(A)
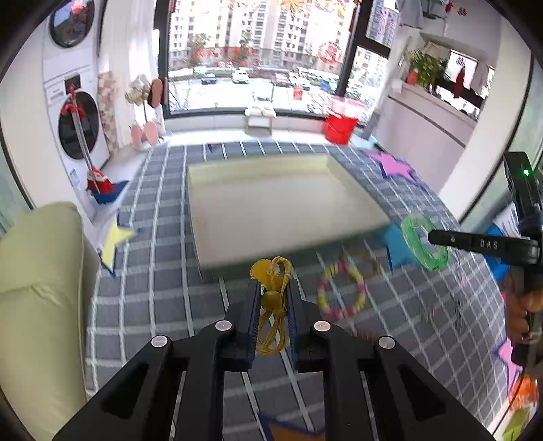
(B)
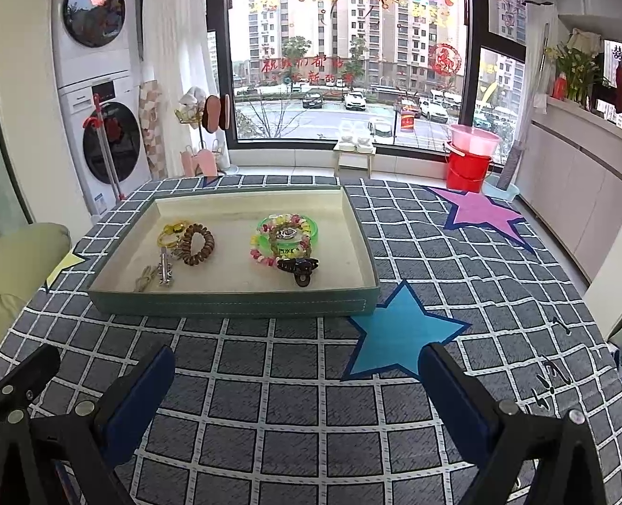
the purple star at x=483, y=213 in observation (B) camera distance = 0.432m
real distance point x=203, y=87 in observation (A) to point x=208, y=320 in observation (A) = 2.078m
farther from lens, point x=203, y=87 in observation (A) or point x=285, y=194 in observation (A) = point x=203, y=87 in observation (A)
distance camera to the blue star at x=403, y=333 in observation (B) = 0.244m
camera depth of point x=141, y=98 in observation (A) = 1.155m
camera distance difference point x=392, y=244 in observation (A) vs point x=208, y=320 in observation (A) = 0.110m
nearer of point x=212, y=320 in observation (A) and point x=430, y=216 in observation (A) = point x=212, y=320 in observation (A)
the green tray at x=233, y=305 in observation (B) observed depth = 0.243m
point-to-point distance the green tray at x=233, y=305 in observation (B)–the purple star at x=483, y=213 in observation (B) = 0.425m
